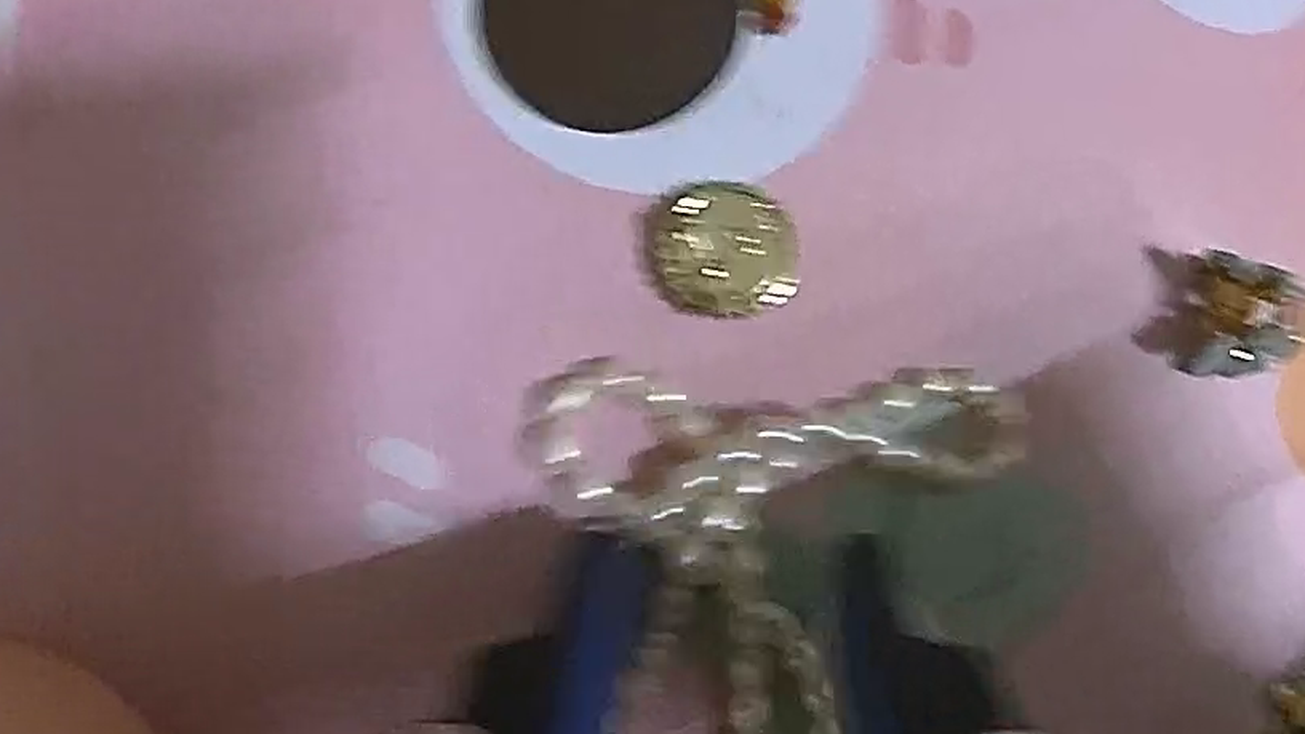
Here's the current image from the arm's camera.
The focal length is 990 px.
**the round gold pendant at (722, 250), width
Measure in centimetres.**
2.2 centimetres

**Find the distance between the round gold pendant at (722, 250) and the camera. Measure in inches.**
5.5 inches

